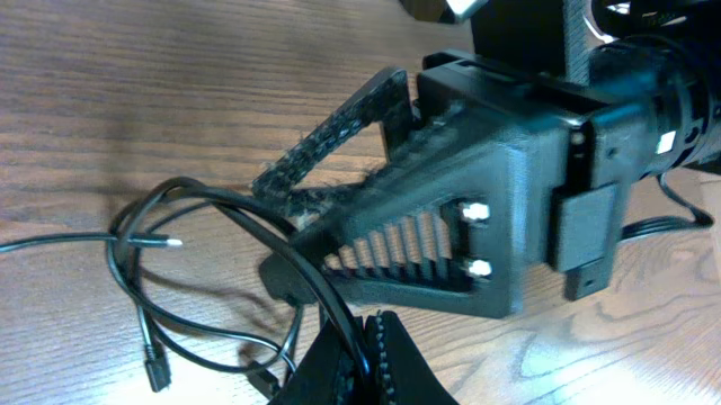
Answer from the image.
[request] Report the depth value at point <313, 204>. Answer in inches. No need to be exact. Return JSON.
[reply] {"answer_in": 6}
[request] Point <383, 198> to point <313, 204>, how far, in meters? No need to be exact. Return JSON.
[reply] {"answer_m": 0.06}
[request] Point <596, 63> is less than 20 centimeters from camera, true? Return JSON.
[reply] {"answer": true}
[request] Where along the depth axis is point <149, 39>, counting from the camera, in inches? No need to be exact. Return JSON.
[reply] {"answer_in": 10}
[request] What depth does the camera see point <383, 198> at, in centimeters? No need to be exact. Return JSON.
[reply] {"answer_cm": 10}
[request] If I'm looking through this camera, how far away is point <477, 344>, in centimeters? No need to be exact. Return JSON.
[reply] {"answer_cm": 37}
